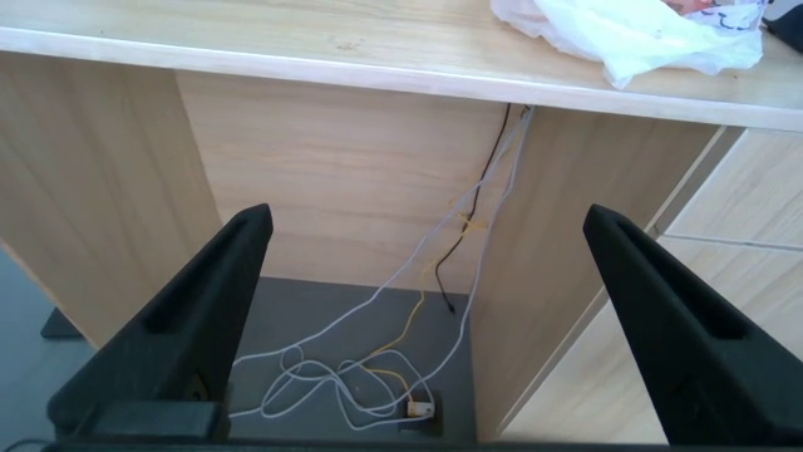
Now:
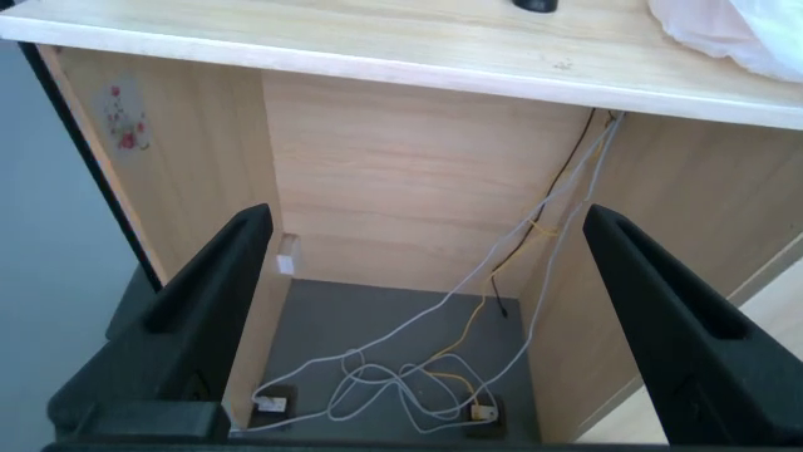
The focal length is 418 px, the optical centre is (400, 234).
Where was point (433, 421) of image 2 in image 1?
[368, 417]
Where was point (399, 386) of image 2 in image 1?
[336, 382]
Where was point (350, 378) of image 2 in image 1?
[287, 375]
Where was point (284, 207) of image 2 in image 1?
[219, 203]
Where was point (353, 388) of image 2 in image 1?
[288, 385]
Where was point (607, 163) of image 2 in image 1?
[527, 155]
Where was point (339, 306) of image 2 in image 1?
[283, 302]
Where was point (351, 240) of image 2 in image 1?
[291, 235]
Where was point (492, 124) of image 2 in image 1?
[412, 116]
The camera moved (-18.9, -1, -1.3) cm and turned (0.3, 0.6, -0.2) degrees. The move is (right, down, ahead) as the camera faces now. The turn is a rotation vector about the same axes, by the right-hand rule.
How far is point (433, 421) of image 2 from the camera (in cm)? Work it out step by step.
In image 1: (368, 417)
Lens distortion: small
With the camera's turn undone = (368, 417) rotated by (-0.3, -0.6, 0.2) degrees = (363, 420)
Parallax in x = 363 - 433 = -70 px
Pixels from centre = 363 - 400 = -37 px
Depth = (focal length × move right - pixels from centre × move ahead) / parallax = (418 × (-18.9) - (-37) × (-1.3)) / (-70) = (-7900.2 - 48.1) / (-70) = -7948.3 / (-70) = 113.5 cm
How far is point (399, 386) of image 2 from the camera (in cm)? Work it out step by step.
In image 1: (336, 382)
Lens distortion: small
With the camera's turn undone = (336, 382) rotated by (-0.3, -0.6, 0.2) degrees = (331, 384)
Parallax in x = 331 - 399 = -68 px
Pixels from centre = 331 - 400 = -69 px
Depth = (focal length × move right - pixels from centre × move ahead) / parallax = (418 × (-18.9) - (-69) × (-1.3)) / (-68) = (-7900.2 - 89.7) / (-68) = -7989.9 / (-68) = 117.5 cm
